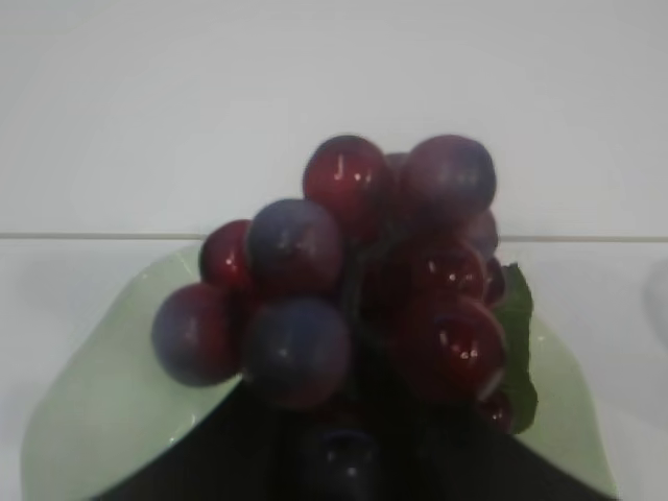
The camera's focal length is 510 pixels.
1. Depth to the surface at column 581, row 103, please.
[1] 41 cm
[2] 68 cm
1
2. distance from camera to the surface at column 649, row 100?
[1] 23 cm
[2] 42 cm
2
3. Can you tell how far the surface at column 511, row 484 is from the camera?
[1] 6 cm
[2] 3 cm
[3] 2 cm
1
